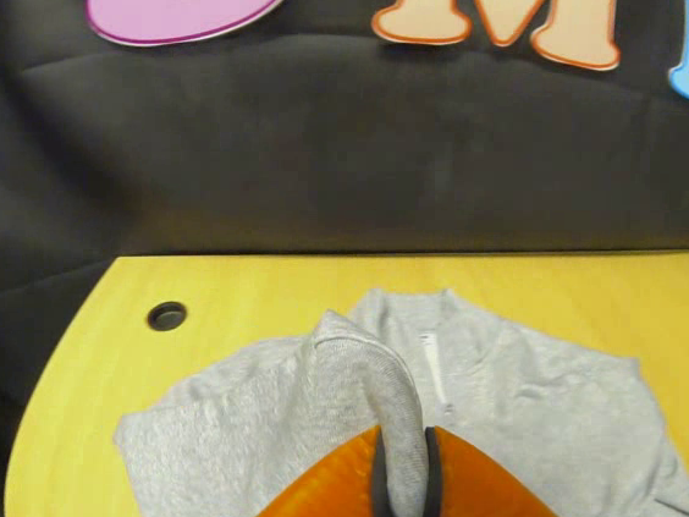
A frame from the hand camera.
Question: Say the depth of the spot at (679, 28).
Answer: 31.1 centimeters

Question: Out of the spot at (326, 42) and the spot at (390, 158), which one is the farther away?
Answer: The spot at (390, 158)

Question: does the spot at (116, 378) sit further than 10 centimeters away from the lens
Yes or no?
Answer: Yes

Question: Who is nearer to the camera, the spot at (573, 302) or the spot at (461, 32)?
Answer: The spot at (461, 32)

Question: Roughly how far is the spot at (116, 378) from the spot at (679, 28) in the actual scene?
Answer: 89.5 centimeters

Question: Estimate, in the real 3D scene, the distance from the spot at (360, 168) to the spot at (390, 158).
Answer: 4.0 centimeters

